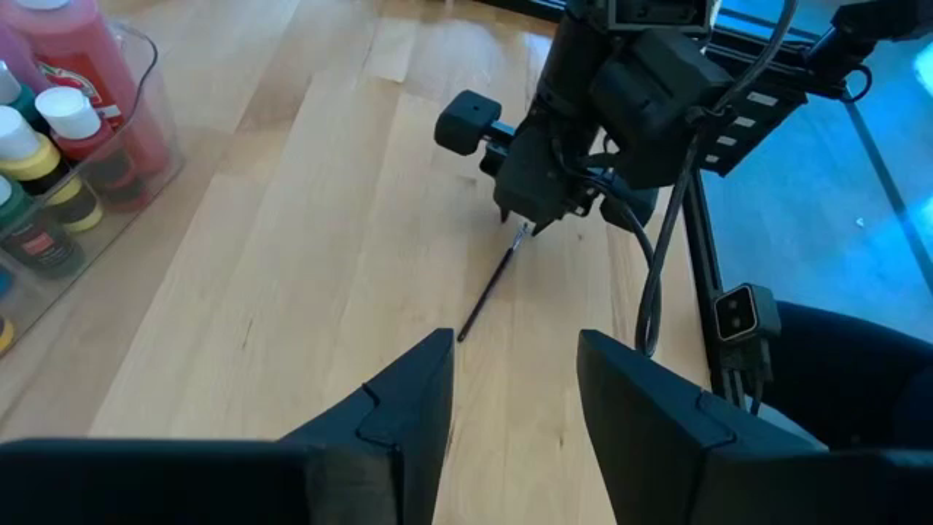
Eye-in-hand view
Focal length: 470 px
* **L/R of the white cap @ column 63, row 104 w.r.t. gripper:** Left
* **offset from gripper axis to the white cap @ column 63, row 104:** 28 centimeters to the left, then 5 centimeters up
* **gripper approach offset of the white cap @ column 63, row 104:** 22 centimeters
